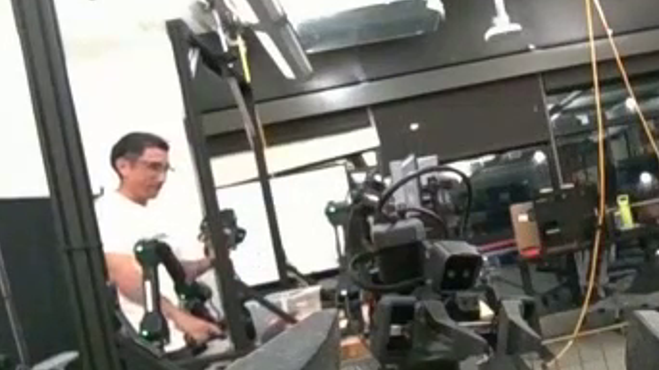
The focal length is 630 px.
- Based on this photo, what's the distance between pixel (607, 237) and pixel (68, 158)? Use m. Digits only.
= 3.632
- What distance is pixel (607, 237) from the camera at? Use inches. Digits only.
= 147.9
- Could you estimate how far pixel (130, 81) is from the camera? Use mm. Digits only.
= 3904
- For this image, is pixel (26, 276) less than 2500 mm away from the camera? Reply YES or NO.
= NO
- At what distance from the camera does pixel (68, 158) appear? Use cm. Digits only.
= 79.0
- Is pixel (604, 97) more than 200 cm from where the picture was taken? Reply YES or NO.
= YES
